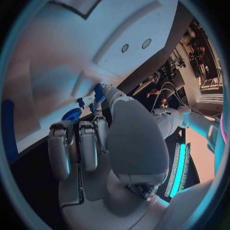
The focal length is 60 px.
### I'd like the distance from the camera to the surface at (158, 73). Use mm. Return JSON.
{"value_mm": 954}

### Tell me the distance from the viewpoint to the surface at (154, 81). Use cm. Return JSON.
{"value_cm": 126.3}

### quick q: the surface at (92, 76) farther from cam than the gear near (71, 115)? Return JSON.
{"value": false}

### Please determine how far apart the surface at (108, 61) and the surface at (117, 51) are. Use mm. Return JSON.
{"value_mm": 19}

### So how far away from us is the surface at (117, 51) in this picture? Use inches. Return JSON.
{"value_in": 3.0}

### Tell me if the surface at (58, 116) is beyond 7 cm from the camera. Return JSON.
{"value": true}

